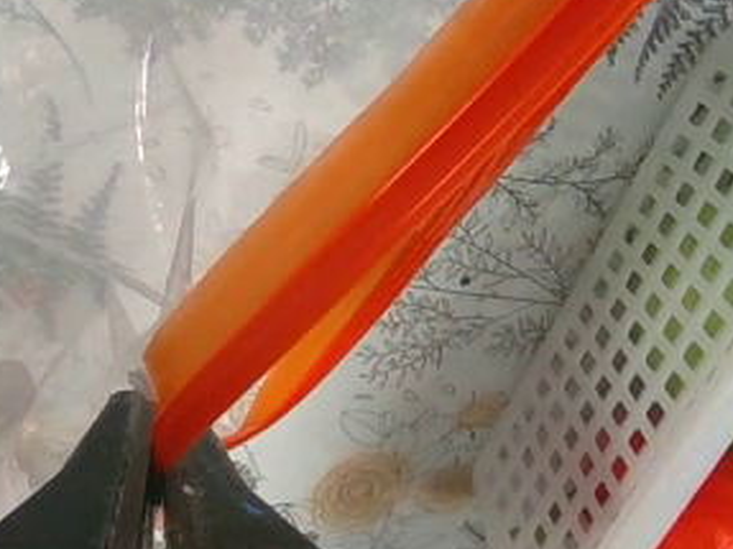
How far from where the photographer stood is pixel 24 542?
0.279 feet

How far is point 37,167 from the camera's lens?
267mm

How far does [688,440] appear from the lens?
0.889 ft

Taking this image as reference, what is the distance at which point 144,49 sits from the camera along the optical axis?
26.3 centimetres

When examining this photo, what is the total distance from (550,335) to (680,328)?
7.9cm

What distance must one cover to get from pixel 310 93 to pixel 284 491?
15.9 cm

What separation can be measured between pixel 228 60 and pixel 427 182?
0.643ft

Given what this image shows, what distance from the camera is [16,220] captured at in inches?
10.75

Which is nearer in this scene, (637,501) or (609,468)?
(637,501)

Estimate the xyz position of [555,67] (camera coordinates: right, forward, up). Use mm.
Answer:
(15, 86, 17)

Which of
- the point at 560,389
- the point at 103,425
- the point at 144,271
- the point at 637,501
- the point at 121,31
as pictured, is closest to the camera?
the point at 103,425

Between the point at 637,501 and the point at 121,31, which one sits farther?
the point at 637,501

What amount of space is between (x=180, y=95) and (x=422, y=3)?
0.073 meters

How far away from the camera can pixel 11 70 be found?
0.821 feet

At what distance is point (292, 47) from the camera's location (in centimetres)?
28.1

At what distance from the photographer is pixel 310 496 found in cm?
38.4

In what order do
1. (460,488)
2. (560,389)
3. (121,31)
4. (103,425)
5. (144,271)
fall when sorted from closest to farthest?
(103,425) < (121,31) < (144,271) < (560,389) < (460,488)

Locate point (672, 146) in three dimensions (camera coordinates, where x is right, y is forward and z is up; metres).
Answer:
(0.093, 0.337, 0.040)

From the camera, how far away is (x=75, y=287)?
293mm

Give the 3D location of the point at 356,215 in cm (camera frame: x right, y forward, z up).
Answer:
(-0.1, 9.4, 0.5)

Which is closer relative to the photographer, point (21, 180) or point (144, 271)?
point (21, 180)

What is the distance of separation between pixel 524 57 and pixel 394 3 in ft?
0.685

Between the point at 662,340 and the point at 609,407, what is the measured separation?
1.17 inches
